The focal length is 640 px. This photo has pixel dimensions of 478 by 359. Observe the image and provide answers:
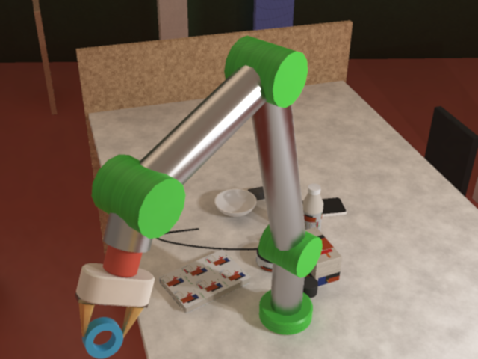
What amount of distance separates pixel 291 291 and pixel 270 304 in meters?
0.08

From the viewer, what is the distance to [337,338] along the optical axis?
1310 millimetres

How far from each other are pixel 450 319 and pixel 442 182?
54.2 cm

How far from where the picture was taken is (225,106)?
0.90m

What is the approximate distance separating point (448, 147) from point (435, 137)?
95 mm

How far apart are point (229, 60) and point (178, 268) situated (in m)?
0.64

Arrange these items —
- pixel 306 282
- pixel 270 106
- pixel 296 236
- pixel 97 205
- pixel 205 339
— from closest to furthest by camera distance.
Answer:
pixel 97 205 < pixel 270 106 < pixel 296 236 < pixel 205 339 < pixel 306 282

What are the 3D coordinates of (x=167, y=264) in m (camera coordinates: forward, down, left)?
(1.495, 0.200, 0.168)

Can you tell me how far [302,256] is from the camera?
1203mm

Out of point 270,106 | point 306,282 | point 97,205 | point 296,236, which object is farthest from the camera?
point 306,282

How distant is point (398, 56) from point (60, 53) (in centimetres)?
248.1

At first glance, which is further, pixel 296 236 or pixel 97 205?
pixel 296 236

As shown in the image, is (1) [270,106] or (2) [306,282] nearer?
(1) [270,106]

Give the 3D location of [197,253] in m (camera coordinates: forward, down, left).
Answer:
(1.530, 0.177, 0.100)

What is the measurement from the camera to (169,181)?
0.83m

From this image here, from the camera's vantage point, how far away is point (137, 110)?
84.22 inches

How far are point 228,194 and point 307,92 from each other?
72.1 centimetres

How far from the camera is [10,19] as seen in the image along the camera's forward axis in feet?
14.52

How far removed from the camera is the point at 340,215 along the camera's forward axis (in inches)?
65.32

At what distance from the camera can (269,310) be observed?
1.33m

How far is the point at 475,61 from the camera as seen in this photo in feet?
15.44

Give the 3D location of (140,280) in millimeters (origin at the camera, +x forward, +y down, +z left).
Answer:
(874, 138, 135)

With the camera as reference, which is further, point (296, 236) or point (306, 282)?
point (306, 282)
